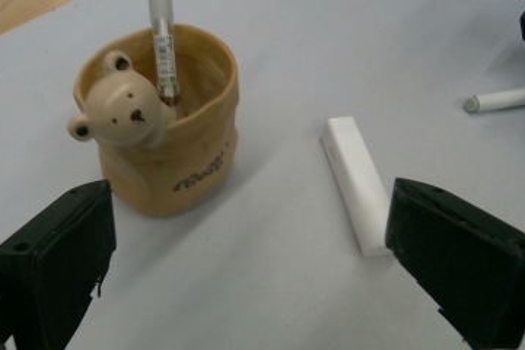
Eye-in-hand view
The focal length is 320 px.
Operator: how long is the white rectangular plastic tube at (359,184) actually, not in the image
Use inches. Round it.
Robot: 3 inches
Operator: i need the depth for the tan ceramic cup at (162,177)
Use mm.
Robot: 157 millimetres
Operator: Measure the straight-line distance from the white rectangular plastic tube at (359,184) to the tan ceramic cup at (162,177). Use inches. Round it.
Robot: 4 inches
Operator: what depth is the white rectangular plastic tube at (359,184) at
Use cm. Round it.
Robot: 18 centimetres
